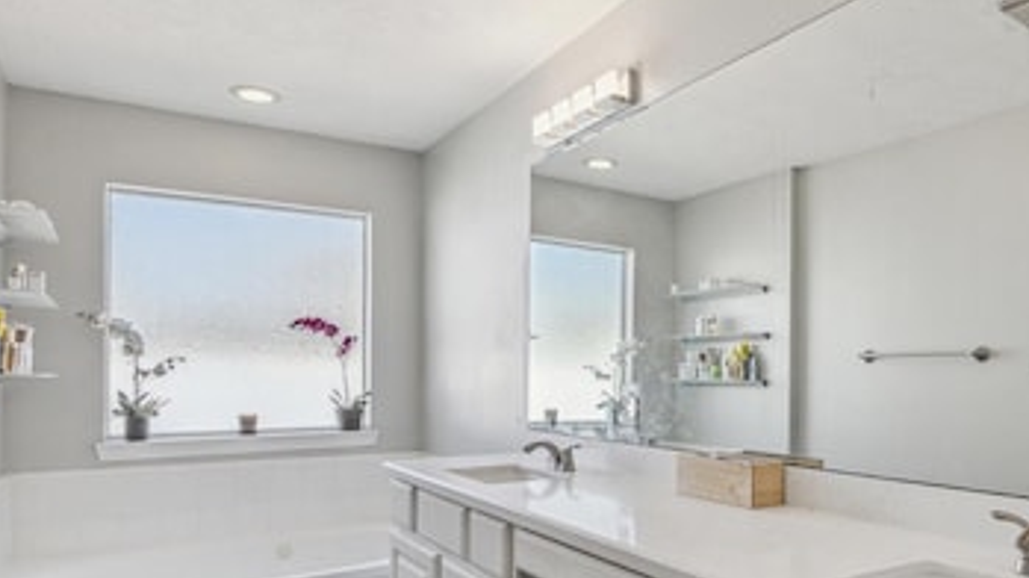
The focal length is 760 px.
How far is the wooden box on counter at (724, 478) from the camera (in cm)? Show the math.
Edge pixels: (676, 479), (786, 484)
True size ≈ 27.4 cm
Size in the image = √((786 - 676)² + (484 - 479)²) = 110 px
Distance = focal length × true size / size in the image = 760 × 27.4 / 110 = 189.3 cm
